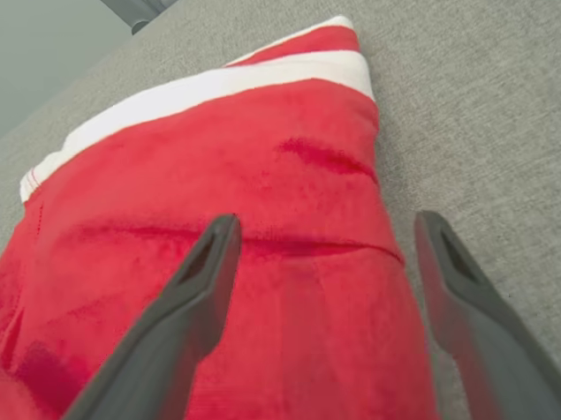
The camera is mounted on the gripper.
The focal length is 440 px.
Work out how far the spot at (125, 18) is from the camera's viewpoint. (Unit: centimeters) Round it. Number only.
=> 57
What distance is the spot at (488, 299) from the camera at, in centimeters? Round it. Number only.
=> 8
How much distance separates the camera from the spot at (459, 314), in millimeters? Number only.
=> 80
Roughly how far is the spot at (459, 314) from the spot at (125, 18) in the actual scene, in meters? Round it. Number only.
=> 0.61
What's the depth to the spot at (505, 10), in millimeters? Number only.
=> 149
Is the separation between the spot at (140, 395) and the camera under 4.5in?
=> yes
